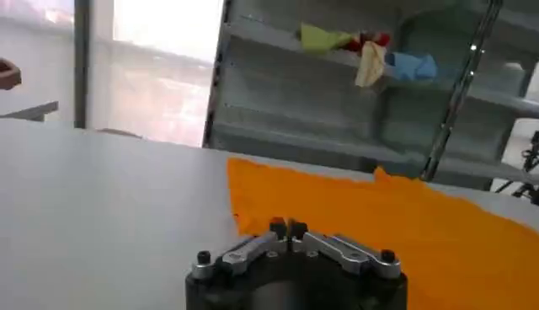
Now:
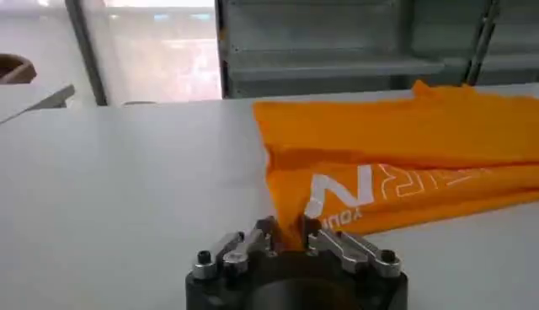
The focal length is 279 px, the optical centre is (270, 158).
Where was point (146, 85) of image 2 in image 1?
[130, 116]
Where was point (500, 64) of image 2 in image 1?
[454, 167]
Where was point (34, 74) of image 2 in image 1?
[19, 82]
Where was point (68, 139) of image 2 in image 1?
[40, 154]
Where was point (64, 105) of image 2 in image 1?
[42, 119]
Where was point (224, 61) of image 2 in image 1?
[211, 112]
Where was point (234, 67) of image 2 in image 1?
[220, 119]
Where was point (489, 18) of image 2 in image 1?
[447, 125]
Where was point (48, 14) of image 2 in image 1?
[53, 32]
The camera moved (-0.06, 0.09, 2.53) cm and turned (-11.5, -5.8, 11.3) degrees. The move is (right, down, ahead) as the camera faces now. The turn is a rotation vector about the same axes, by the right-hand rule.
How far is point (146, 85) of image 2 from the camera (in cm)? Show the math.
Same point in image 1: (130, 116)
Lens distortion: small
Without the rotation = (130, 116) rotated by (11.5, 5.8, -11.3) degrees = (148, 86)
Parallax in x = 148 - 146 = 2 px, too small to triangulate
Depth ≈ 154.1 cm
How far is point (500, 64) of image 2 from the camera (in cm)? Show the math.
Same point in image 1: (454, 167)
Lens distortion: small
Without the rotation = (454, 167) rotated by (11.5, 5.8, -11.3) degrees = (496, 66)
Parallax in x = 496 - 500 = -4 px, too small to triangulate
Depth ≈ 120.5 cm
